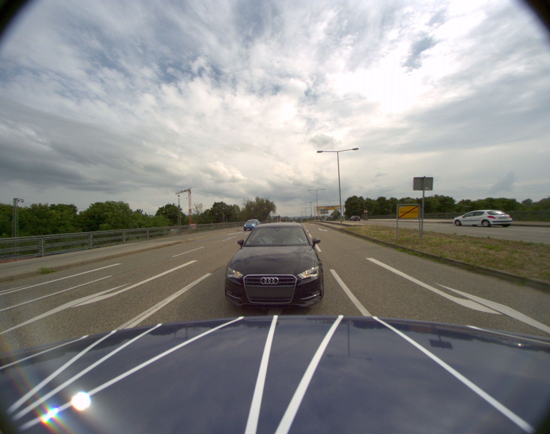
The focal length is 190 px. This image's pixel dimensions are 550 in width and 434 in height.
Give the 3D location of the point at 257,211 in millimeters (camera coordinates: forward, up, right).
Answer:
(71891, 2906, -6859)

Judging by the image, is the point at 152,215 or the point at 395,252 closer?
the point at 395,252

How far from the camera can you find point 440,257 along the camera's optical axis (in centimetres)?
636

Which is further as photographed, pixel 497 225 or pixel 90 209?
pixel 90 209

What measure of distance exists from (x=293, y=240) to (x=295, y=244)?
216 millimetres

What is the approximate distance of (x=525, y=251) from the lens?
5836 mm

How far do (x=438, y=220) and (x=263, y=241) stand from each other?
3239 cm

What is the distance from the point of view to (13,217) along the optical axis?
59572 millimetres

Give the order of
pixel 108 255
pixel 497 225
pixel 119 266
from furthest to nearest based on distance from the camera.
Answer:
pixel 497 225
pixel 108 255
pixel 119 266

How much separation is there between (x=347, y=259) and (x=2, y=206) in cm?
10948

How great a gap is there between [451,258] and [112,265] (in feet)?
42.4

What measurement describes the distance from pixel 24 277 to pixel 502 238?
1974 cm

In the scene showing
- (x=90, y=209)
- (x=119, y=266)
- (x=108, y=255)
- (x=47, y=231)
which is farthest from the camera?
(x=90, y=209)

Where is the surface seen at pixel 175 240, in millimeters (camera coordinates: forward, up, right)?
(16112, -1795, -8385)

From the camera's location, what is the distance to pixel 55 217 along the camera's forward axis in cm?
6081

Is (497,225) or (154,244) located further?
(497,225)

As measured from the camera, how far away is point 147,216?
74.8 m

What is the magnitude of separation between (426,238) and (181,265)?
446 inches

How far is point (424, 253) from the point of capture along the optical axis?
698 centimetres

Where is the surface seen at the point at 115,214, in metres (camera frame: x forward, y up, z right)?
(65.22, 1.41, -54.13)

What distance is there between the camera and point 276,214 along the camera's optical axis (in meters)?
75.4

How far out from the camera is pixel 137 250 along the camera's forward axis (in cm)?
1144

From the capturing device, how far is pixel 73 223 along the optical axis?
65.2m
